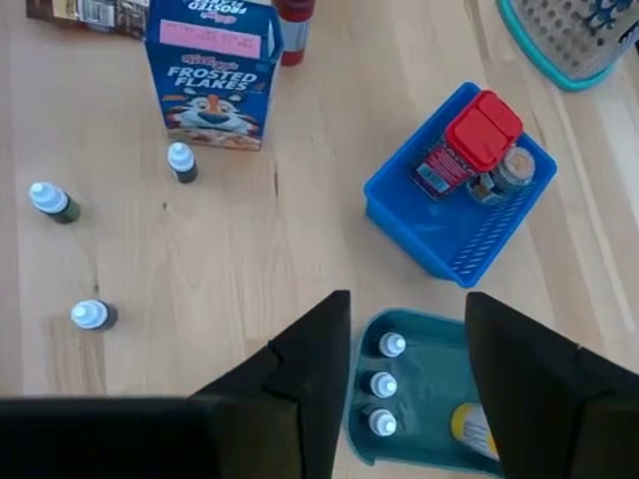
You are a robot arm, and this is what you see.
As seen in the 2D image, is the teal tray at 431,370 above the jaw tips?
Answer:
Nope
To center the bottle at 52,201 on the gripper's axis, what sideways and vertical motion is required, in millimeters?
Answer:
221 left, 21 down
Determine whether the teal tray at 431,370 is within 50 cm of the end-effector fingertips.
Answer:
Yep
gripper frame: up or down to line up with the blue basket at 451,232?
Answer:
down
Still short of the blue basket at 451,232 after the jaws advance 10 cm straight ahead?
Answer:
Yep
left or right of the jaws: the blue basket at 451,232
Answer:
right
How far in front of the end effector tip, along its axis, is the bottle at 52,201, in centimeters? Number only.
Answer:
17.7
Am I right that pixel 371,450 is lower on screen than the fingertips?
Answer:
Yep
